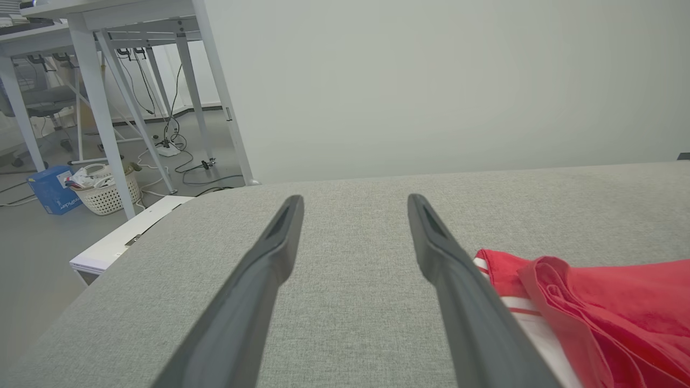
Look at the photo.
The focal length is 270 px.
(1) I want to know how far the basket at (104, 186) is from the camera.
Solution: 113.3 cm.
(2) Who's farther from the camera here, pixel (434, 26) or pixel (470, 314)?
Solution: Pixel (434, 26).
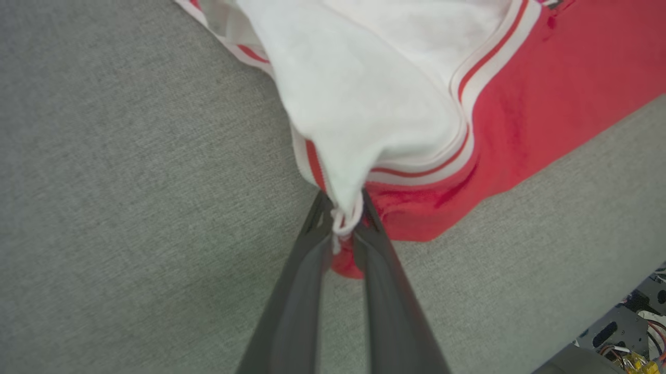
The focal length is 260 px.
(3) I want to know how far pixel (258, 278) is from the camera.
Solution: 12.0 cm.
